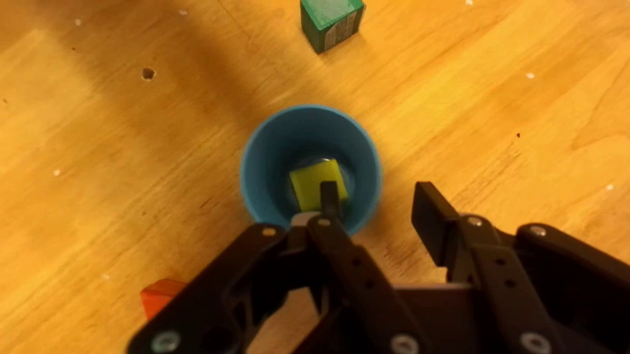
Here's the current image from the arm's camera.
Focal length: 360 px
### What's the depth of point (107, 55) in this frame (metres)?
0.294

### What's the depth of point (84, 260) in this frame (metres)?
0.281

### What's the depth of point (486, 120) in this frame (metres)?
0.288

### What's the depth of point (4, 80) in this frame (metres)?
0.293

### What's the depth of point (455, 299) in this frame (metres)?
0.093

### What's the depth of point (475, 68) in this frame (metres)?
0.292

